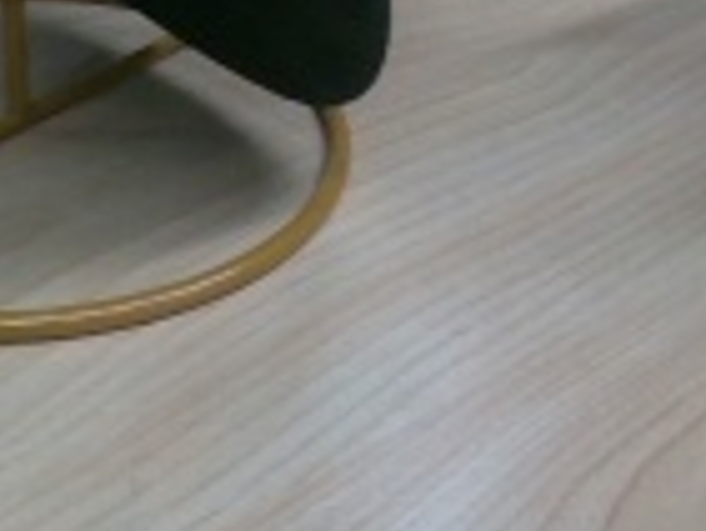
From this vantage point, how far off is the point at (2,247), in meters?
0.226 meters

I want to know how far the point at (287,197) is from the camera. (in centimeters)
25.3 centimeters

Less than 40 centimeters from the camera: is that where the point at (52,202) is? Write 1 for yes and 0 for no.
1

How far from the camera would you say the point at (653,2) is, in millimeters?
374 millimeters

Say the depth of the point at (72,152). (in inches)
10.2 inches

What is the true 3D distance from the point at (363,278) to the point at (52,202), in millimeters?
72 millimeters

